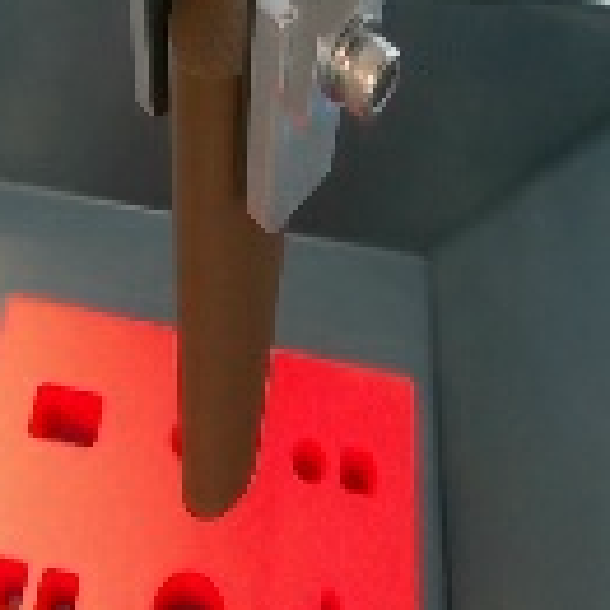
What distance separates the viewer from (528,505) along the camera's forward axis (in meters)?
0.41

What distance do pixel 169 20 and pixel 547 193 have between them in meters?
0.38

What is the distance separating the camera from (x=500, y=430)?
43.3 centimetres

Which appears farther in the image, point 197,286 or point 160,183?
point 160,183

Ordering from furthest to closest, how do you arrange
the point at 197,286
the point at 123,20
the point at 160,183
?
the point at 160,183
the point at 123,20
the point at 197,286

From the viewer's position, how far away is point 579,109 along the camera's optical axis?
0.45 meters

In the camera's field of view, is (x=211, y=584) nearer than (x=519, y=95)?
Yes

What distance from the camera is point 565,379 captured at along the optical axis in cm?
41.8

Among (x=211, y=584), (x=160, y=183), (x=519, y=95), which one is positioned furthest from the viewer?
(x=160, y=183)

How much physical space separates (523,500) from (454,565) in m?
0.05

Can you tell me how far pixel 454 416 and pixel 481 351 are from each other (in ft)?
0.11

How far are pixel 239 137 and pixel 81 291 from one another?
13.48 inches

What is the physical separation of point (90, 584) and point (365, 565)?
5.23 inches

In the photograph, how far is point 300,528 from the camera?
1.204 ft

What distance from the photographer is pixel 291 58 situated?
0.386 feet

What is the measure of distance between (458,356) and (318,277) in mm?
96

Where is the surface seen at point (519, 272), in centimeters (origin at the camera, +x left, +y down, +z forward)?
(-12.7, -1.5, 46.1)

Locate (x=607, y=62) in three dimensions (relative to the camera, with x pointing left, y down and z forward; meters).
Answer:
(-0.169, -0.103, 0.435)

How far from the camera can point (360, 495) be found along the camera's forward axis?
380 mm

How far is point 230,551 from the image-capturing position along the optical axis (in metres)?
0.35

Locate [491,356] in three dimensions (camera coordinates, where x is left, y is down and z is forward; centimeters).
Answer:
(-10.9, 2.2, 45.3)

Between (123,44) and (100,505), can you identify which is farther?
(123,44)

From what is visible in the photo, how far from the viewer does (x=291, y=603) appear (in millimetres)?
351
